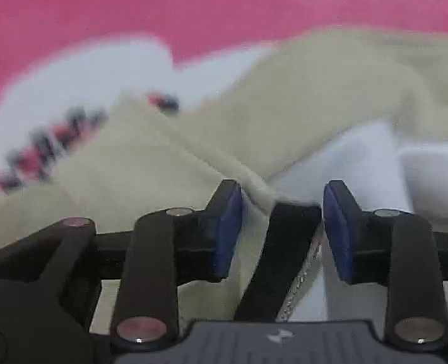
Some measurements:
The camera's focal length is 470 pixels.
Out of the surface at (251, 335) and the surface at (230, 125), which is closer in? The surface at (251, 335)
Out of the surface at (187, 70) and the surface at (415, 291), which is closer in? The surface at (415, 291)
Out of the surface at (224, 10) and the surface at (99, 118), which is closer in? The surface at (99, 118)
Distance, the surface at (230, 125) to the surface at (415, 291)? 119 millimetres
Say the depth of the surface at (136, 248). 85 millimetres
